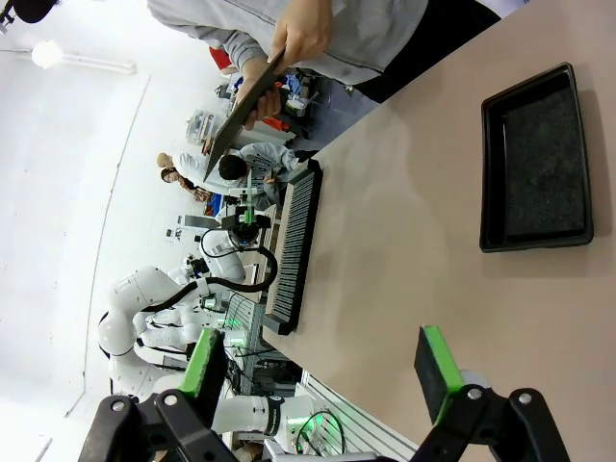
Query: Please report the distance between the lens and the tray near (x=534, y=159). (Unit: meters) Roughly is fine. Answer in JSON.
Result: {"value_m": 0.3}
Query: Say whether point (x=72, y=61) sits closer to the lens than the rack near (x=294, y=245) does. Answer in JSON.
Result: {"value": false}
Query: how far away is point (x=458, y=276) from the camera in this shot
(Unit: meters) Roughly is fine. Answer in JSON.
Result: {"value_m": 0.4}
